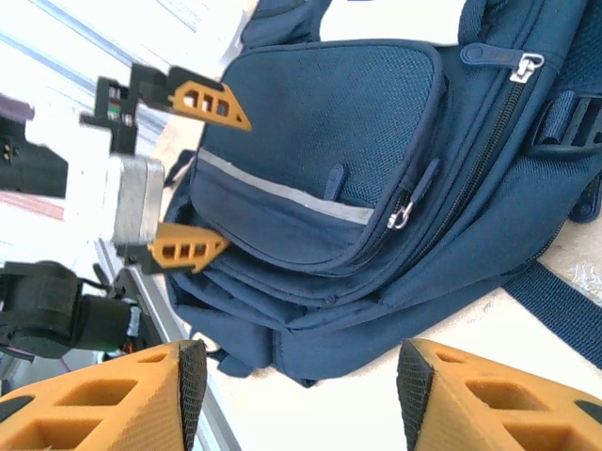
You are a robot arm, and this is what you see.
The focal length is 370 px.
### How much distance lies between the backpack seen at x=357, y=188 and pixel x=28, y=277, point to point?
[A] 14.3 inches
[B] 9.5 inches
[A] 14.3 inches

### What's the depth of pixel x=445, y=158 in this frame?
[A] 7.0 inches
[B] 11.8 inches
[A] 7.0 inches

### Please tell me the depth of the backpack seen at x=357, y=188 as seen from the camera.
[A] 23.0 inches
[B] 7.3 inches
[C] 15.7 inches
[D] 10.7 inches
[B] 7.3 inches

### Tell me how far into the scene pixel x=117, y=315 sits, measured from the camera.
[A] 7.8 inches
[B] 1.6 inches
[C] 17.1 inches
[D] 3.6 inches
[C] 17.1 inches

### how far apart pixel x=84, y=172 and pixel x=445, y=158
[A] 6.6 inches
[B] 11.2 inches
[A] 6.6 inches

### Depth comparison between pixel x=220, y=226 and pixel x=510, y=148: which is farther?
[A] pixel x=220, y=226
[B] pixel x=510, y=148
[A] pixel x=220, y=226

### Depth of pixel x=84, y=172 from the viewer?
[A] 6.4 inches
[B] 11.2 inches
[A] 6.4 inches

